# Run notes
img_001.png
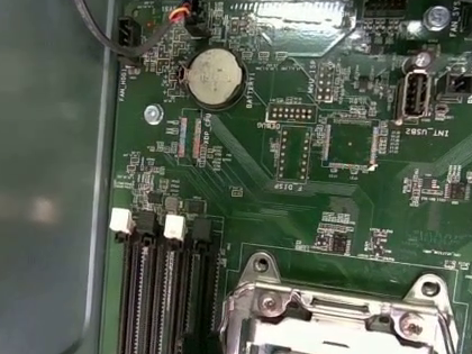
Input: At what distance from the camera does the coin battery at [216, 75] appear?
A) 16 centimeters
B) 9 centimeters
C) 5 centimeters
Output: A) 16 centimeters
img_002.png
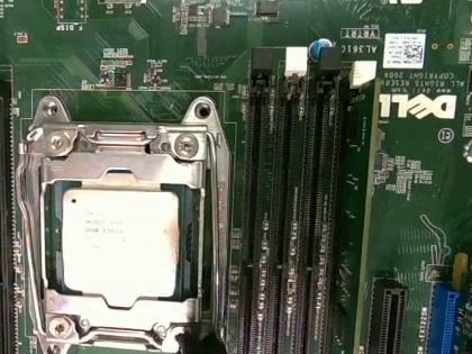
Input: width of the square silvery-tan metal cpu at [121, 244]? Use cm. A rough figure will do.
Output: 4 centimeters
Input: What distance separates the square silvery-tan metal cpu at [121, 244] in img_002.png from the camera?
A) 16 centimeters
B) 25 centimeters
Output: A) 16 centimeters
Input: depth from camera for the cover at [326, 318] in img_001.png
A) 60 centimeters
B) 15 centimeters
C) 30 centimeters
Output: B) 15 centimeters
